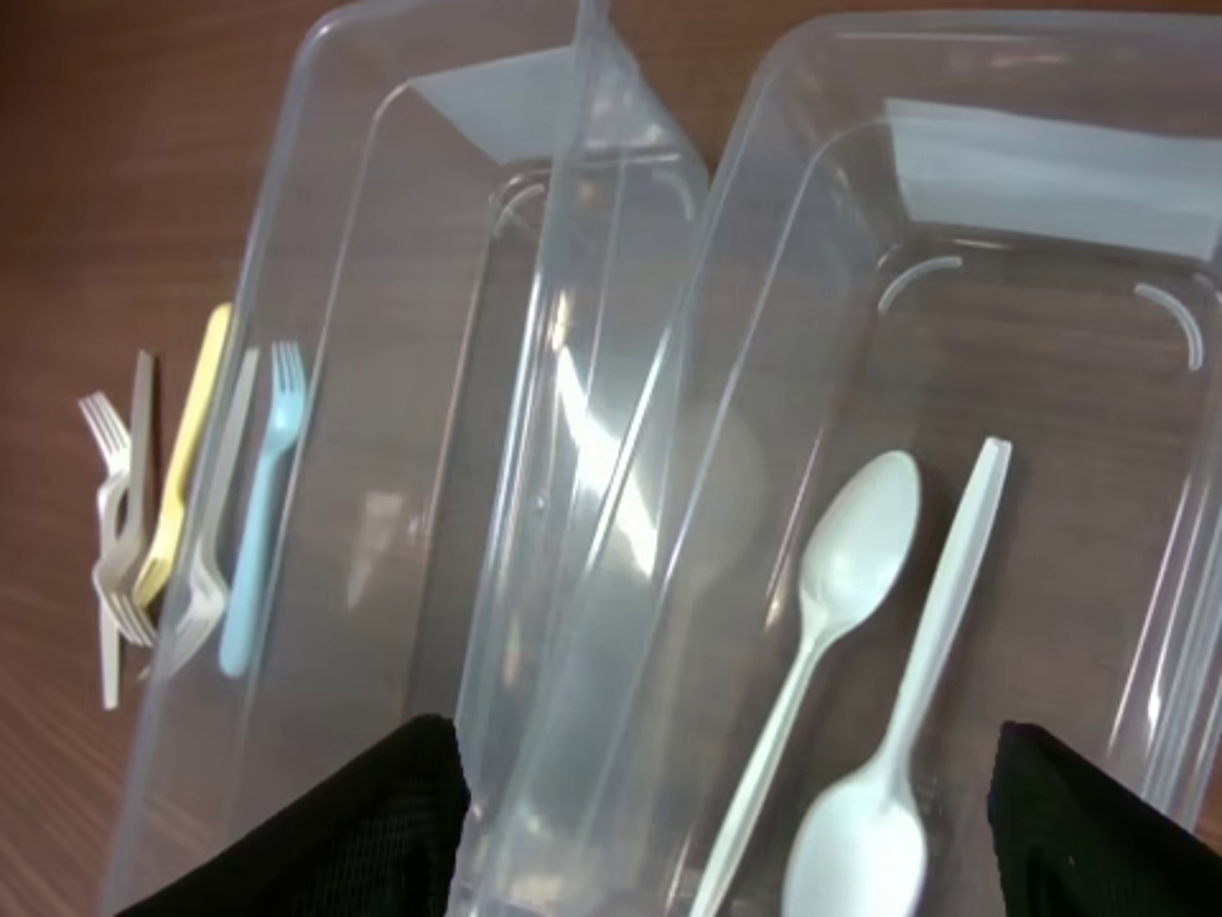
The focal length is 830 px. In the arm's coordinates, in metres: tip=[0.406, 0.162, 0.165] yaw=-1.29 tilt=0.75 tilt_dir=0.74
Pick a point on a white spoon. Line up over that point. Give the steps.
White spoon: at (861, 543)
Going straight down, the gripper lands at: (948, 693)
Offset right in the image ~ -0.022 m
Offset up in the image ~ 0.045 m
Image right, in the arm's axes = (cos(yaw), sin(yaw)) = (cos(-1.29), sin(-1.29)) = (0.277, -0.961)
Image up, in the arm's axes = (-sin(yaw), cos(yaw)) = (0.961, 0.277)
Move = offset right * image right + offset up * image up = -0.022 * (0.277, -0.961) + 0.045 * (0.961, 0.277) = (0.037, 0.034) m
New position = tip + move = (0.406, 0.162) + (0.037, 0.034) = (0.443, 0.196) m
Distance to move = sqrt(0.037**2 + 0.034**2) = 0.050 m
Lined up already (within 0.02 m)? 0.050 >= 0.02, so no
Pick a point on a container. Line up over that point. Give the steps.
Container: at (1034, 215)
Going straight down, the gripper lands at: (948, 693)
Offset right in the image ~ 0.036 m
Offset up in the image ~ 0.139 m
Image right, in the arm's axes = (cos(yaw), sin(yaw)) = (cos(-1.29), sin(-1.29)) = (0.277, -0.961)
Image up, in the arm's axes = (-sin(yaw), cos(yaw)) = (0.961, 0.277)
Move = offset right * image right + offset up * image up = 0.036 * (0.277, -0.961) + 0.139 * (0.961, 0.277) = (0.144, 0.004) m
New position = tip + move = (0.406, 0.162) + (0.144, 0.004) = (0.550, 0.166) m
Distance to move = sqrt(0.144**2 + 0.004**2) = 0.144 m
Lined up already (within 0.02 m)? 0.144 >= 0.02, so no
